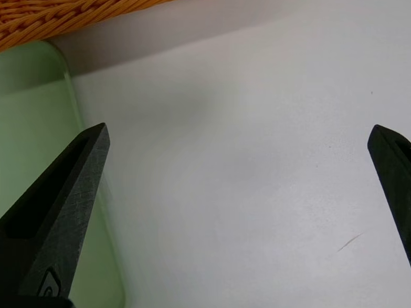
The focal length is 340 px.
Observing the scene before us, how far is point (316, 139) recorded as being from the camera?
298mm

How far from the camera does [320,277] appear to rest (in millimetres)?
301

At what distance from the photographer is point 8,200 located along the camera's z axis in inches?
12.10

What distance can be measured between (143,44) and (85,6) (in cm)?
9.1

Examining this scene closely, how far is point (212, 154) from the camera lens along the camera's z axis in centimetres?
30.2

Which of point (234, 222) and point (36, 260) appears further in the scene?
point (234, 222)

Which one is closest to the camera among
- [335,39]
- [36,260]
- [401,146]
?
[36,260]

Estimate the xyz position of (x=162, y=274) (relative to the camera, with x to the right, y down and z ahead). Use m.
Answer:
(-0.039, 0.108, 0.306)

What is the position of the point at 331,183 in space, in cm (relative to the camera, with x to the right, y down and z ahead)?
(11.1, 2.6, 29.9)

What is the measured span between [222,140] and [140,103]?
80mm

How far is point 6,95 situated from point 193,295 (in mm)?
245

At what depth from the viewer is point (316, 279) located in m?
0.301

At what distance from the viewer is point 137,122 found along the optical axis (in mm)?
304

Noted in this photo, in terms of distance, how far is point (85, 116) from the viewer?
0.305 meters

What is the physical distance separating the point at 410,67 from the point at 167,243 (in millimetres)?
264

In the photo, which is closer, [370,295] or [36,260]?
[36,260]

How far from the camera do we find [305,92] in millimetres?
298

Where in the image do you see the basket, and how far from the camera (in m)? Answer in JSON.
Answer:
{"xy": [27, 2], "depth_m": 0.292}
